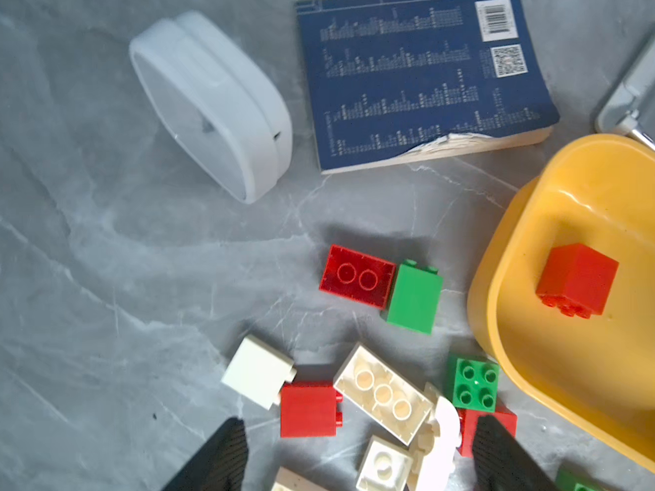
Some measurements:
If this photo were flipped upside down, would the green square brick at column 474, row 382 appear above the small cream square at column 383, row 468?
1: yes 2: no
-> 2
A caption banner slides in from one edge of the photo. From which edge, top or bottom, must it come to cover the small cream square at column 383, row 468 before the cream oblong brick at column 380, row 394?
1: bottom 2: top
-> 1
